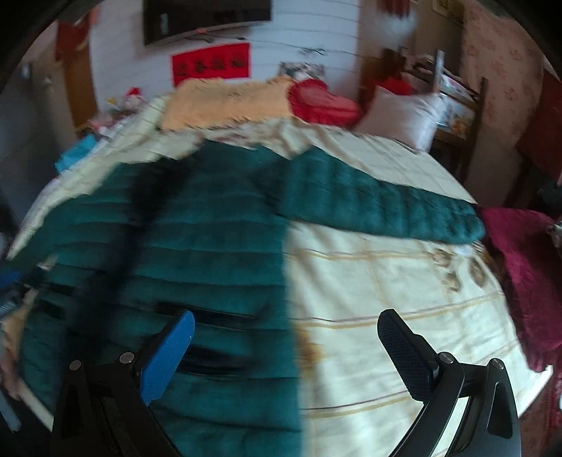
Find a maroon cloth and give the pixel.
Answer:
(523,267)

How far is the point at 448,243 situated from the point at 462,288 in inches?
3.76

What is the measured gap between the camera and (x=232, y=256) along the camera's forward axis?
0.255m

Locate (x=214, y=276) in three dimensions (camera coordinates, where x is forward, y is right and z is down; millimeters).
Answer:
(235, -77, 31)

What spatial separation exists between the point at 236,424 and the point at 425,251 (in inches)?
13.74

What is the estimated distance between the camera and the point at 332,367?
191mm

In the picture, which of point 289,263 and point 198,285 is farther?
point 289,263

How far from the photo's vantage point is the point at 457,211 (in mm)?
329

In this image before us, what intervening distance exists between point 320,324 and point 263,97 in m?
1.036

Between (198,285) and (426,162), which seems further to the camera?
(426,162)

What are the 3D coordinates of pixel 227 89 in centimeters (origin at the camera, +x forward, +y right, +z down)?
(87.6, -28.6, -83.4)

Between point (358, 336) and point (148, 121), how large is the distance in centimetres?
122.2

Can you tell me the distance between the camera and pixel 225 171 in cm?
36.4

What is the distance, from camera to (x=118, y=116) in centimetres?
79.6

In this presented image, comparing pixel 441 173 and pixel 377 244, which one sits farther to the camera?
pixel 441 173

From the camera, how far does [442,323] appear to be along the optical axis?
8.65 inches

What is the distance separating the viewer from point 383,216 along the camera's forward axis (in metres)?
0.314

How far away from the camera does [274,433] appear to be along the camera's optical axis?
12.8 cm
